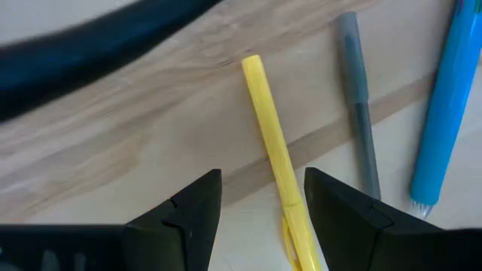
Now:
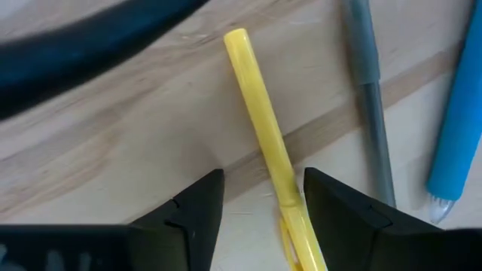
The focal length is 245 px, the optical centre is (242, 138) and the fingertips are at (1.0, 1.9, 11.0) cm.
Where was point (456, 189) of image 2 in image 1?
[433, 194]
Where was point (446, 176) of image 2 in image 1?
[424, 183]
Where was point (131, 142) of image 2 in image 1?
[158, 146]
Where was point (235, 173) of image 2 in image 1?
[242, 176]
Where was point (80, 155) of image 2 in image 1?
[114, 154]
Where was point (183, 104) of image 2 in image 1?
[203, 115]
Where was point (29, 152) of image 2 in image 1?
[71, 150]
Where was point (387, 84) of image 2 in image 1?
[374, 105]
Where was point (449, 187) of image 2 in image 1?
[428, 193]
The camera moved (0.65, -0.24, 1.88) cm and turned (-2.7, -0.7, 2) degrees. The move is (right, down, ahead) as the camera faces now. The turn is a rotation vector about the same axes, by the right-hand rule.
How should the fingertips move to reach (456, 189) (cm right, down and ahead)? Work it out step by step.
Same point in image 1: (433, 194)
Lens distortion: small
With the camera's turn undone = (433, 194) rotated by (2.7, 0.7, -2) degrees = (438, 176)
Parallax in x = 438 − 456 = -18 px
Pixels from centre = 438 − 242 = 196 px
Depth = (focal length × move right − pixels from centre × move ahead) ÷ parallax = (245 × 0.65 − 196 × 1.88) ÷ (-18) = (159.25 − 368.48) ÷ (-18) = -209.23 ÷ (-18) = 11.6 cm
Right of the camera ≈ 10.3 cm
Down from the camera ≈ 2.5 cm
Offset = (right, down, depth) − fingertips = (10.3, 2.5, 11.6) − (1.0, 1.9, 11.0) = (9.3, 0.6, 0.6) cm
If I closed now, would that point be between the fingertips? no
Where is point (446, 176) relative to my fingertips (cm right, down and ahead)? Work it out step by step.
Same point in image 1: (424, 183)
Lens distortion: small
With the camera's turn undone = (424, 183) rotated by (2.7, 0.7, -2) degrees = (429, 165)
Parallax in x = 429 − 446 = -17 px
Pixels from centre = 429 − 242 = 187 px
Depth = (focal length × move right − pixels from centre × move ahead) ÷ parallax = (245 × 0.65 − 187 × 1.88) ÷ (-17) = (159.25 − 351.56) ÷ (-17) = -192.31 ÷ (-17) = 11.3 cm
Right of the camera = (x − centre x) × depth ÷ focal length = (446 − 242) × 11.3 ÷ 245 = 9.4 cm
Down from the camera = (y − centre y) × depth ÷ focal length = (176 − 138) × 11.3 ÷ 245 = 1.8 cm
Offset = (right, down, depth) − fingertips = (9.4, 1.8, 11.3) − (1.0, 1.9, 11.0) = (8.4, -0.1, 0.3) cm
If I closed now, would that point be between the fingertips? no
